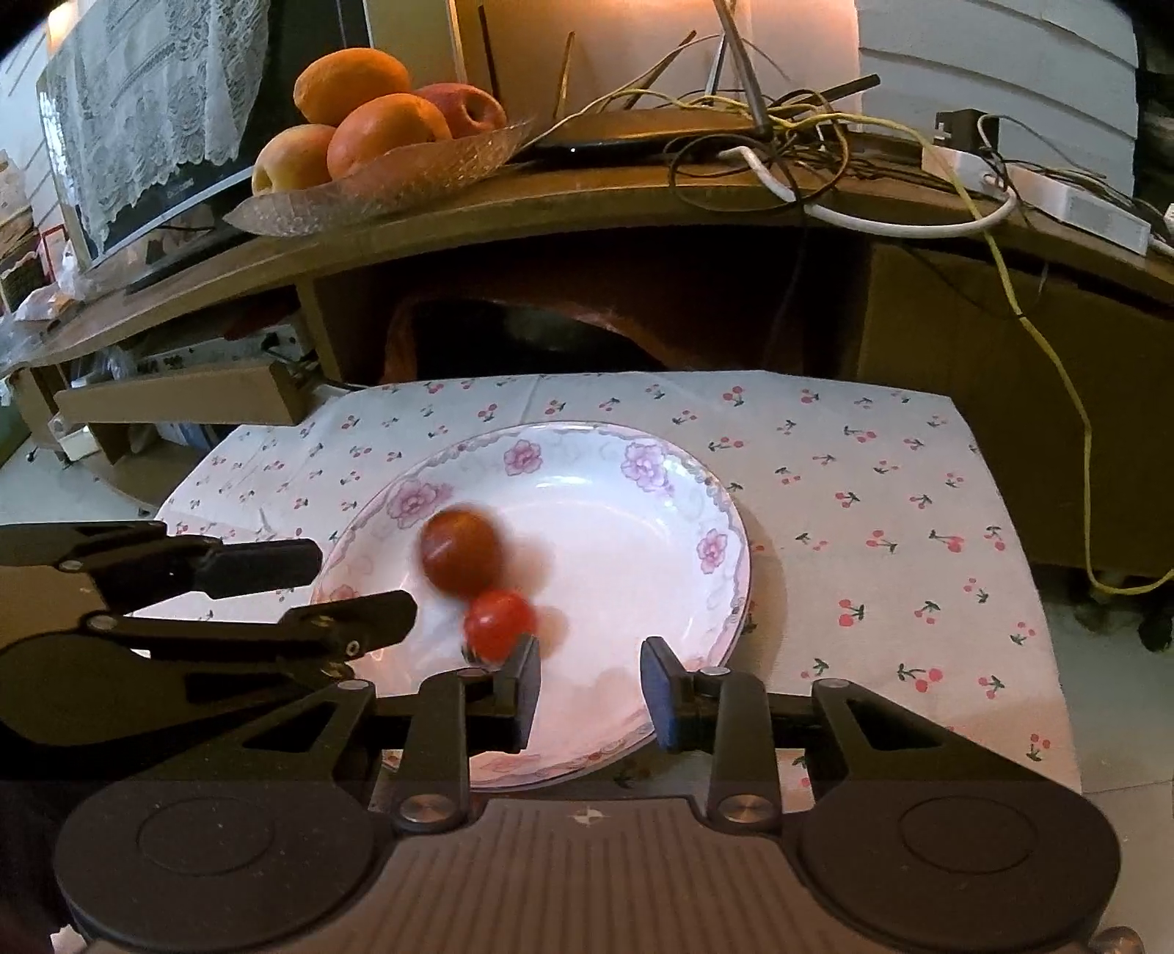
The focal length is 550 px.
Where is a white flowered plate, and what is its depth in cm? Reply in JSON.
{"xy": [625, 541], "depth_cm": 24.2}
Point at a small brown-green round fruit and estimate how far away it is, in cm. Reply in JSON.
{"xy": [462, 558], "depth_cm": 21.9}
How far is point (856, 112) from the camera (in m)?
0.422
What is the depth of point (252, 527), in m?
0.306
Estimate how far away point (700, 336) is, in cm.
38.7
